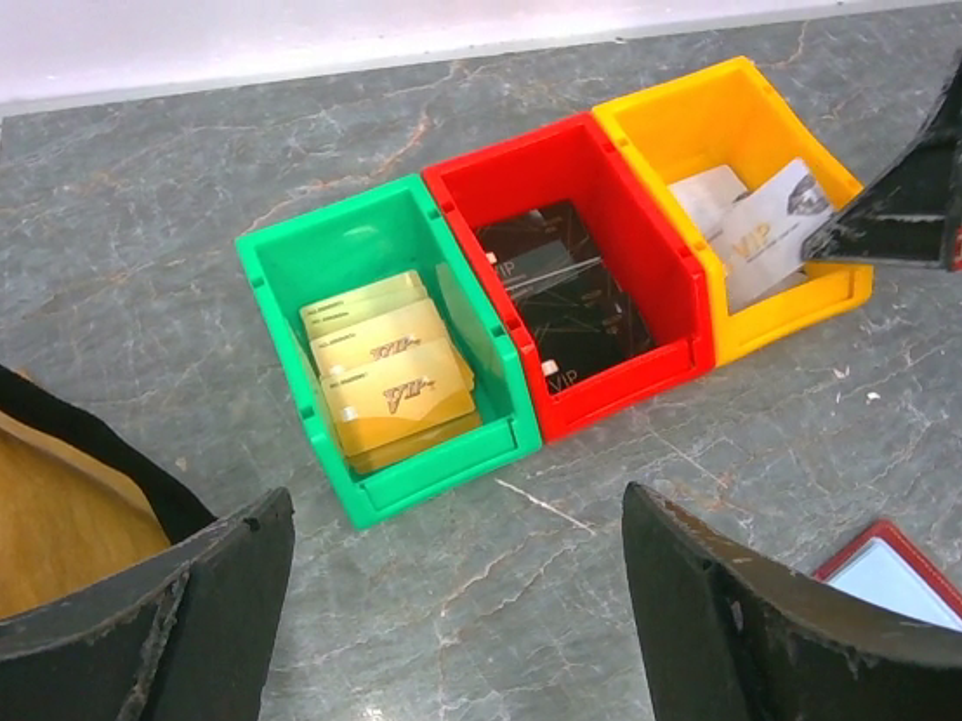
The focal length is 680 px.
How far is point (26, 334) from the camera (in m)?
0.472
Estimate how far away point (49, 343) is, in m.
0.470
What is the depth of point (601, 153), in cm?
43.0
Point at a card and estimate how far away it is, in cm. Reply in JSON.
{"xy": [761, 235], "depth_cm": 42.7}
